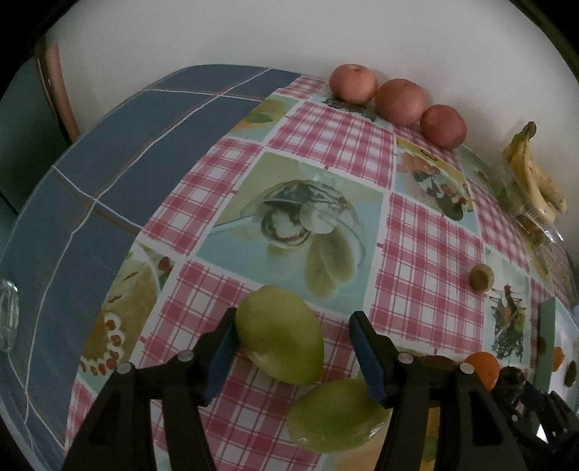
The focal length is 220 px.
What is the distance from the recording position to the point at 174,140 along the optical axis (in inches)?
7.51

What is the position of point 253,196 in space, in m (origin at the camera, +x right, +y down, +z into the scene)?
(-0.031, -0.044, 0.165)

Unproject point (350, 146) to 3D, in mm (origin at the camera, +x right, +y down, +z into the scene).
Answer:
(60, -113, 208)

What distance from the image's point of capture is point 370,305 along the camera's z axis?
0.138 meters

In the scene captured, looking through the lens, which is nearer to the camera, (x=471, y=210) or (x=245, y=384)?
(x=245, y=384)

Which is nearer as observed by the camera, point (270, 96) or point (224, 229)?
point (224, 229)

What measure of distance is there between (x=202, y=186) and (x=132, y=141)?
143 millimetres

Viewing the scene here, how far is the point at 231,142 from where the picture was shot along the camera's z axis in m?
0.193

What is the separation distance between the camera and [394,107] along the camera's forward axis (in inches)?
9.42

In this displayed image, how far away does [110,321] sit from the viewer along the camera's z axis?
0.107 metres

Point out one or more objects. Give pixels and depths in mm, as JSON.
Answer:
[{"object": "mango", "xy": [280, 335], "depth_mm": 91}]

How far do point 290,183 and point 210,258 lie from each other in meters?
0.087

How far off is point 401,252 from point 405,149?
0.504 ft

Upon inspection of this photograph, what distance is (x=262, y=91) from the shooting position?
0.846ft

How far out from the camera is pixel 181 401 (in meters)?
0.051

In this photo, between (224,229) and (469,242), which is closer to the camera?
(224,229)

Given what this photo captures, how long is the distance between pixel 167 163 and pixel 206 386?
19.3cm

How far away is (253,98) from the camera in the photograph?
24.5 cm
